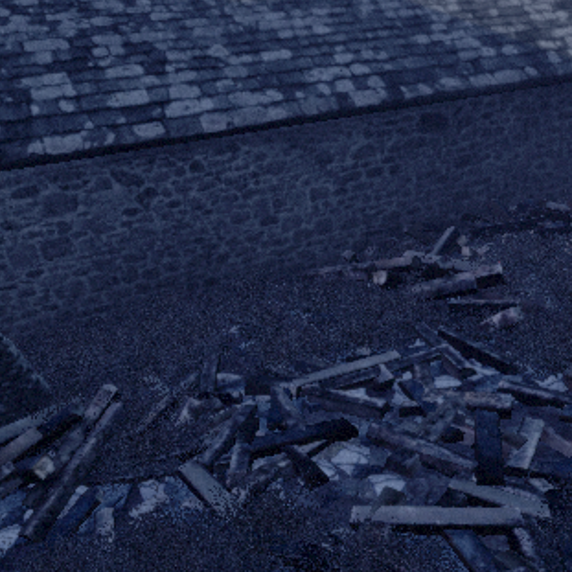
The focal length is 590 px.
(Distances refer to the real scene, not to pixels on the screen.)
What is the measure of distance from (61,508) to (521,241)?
8.32 meters

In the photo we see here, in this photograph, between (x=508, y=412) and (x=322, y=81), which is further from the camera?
(x=322, y=81)

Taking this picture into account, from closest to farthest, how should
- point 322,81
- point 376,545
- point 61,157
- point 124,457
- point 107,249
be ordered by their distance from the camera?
point 376,545 < point 124,457 < point 61,157 < point 107,249 < point 322,81

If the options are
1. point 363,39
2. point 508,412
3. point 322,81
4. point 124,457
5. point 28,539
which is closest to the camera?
point 28,539

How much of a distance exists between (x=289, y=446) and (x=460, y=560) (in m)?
1.98

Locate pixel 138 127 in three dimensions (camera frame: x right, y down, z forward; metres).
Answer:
(-2.15, -2.27, 8.69)

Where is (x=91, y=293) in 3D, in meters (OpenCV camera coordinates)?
(-3.04, 0.14, 9.08)

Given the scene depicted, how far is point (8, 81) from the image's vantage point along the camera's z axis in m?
8.57

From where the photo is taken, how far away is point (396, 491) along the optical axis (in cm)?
505

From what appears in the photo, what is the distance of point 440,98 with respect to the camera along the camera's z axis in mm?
10634

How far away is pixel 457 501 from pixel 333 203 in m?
6.49

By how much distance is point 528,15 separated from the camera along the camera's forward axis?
1236 cm

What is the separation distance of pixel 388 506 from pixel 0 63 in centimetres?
809

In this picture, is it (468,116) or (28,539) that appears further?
(468,116)

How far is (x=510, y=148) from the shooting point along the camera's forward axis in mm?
11876

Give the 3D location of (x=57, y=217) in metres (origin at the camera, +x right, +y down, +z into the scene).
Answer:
(-3.33, -0.96, 8.58)

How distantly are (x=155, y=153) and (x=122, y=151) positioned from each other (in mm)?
553

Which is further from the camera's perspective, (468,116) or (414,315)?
(468,116)

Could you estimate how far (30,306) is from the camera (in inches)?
344

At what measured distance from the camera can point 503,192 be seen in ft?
39.8

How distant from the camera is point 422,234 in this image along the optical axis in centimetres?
1108

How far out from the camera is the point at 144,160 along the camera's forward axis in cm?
889

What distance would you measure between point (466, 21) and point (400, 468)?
9.56 metres
